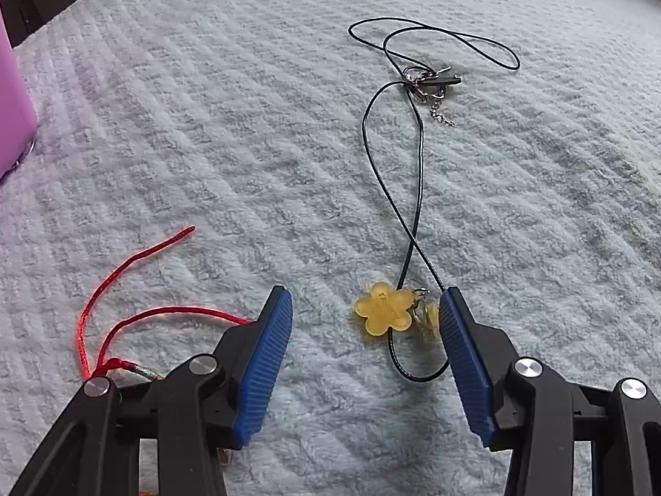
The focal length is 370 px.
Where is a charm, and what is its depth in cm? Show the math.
Pixel: (387, 305)
Edges: (357, 301), (411, 319)
Apparent span = sqrt((411 - 357)^2 + (319 - 301)^2) = 57 px
True span ≈ 2.0 cm
Distance from the camera = focal length * true span / apparent span = 370 * 2.0 / 57 = 13.0 cm
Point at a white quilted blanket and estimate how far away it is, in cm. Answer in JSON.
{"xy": [202, 90], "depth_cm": 20.0}
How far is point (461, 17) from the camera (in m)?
0.288
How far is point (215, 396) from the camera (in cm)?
6.9
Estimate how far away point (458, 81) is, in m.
0.213
